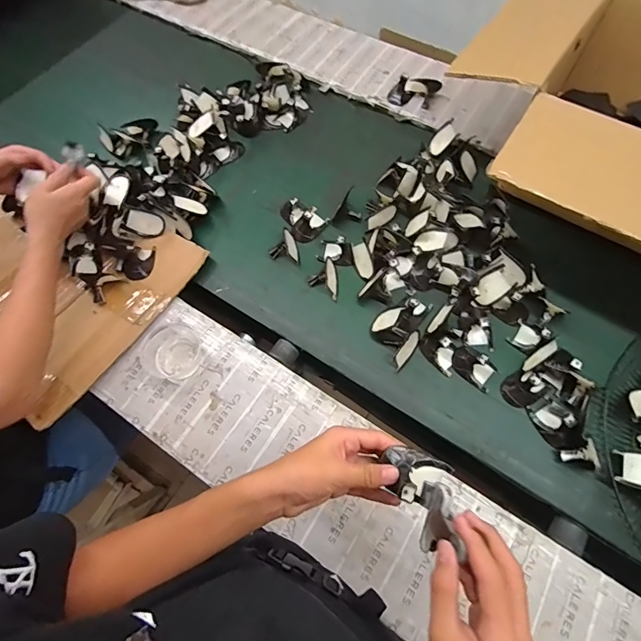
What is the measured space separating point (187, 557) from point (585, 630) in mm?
471

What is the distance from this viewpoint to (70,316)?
68.4cm

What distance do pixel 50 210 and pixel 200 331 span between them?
27.9 centimetres

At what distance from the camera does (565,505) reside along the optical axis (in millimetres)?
561

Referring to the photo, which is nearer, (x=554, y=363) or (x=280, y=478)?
(x=280, y=478)

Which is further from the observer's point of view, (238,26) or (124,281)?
(238,26)

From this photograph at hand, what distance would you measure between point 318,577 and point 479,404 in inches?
12.86

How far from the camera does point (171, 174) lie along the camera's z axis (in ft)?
2.61

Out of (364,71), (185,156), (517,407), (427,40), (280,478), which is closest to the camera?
(280,478)

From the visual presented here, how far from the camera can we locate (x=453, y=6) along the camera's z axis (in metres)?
1.41

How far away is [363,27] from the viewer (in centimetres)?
165.9

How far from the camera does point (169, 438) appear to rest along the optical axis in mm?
611

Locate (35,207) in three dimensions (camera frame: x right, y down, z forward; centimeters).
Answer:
(-41.4, -16.6, 58.9)

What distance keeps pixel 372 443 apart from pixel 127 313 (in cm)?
47.5

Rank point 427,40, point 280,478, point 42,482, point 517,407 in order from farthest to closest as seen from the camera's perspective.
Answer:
point 427,40 → point 42,482 → point 517,407 → point 280,478

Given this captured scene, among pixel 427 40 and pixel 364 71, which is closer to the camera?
pixel 364 71

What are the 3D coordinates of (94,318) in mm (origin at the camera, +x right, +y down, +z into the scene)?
(-375, -5, 681)

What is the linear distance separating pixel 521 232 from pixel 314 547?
0.62 meters

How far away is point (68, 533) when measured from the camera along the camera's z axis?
0.36 metres

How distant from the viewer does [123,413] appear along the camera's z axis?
0.63m

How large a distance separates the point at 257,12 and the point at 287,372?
94.9cm

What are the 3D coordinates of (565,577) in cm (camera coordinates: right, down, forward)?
(30.3, 31.7, 51.5)

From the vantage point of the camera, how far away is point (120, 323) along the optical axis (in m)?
0.67
